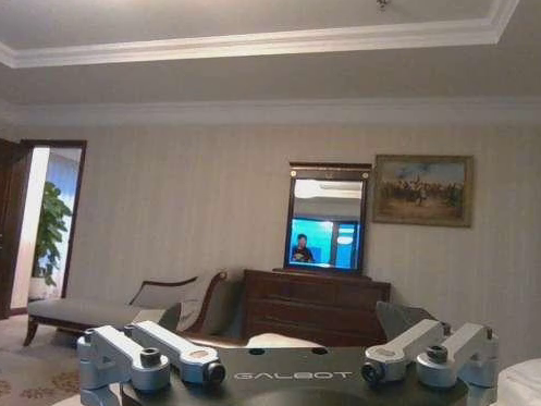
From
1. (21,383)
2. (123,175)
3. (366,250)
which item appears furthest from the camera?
(123,175)

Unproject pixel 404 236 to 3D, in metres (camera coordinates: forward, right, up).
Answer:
(3.653, 1.127, -0.287)

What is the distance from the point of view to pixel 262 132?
410.3 centimetres

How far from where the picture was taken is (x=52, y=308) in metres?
3.596

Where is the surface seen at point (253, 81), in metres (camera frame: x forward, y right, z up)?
(3.677, -0.151, 1.038)

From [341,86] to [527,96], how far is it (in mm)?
1498

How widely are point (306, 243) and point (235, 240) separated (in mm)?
671

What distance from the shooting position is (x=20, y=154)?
4711mm

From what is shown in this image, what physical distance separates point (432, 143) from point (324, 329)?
5.978 feet

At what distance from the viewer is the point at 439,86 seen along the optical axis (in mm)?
3505

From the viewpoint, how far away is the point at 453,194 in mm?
3607

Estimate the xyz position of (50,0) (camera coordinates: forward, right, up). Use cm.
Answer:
(288.2, -149.8, 138.0)

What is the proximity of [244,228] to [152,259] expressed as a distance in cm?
98.7

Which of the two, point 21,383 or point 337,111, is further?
point 337,111

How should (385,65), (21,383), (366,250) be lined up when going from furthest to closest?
(366,250)
(385,65)
(21,383)

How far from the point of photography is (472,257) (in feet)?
11.483

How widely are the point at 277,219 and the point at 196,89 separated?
1.408 metres

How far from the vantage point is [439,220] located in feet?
11.818

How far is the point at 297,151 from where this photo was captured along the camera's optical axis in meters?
3.991

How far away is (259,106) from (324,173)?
3.084 feet

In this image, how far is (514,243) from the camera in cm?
344.3

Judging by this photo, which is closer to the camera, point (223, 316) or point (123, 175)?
point (223, 316)

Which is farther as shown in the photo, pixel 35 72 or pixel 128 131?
pixel 128 131
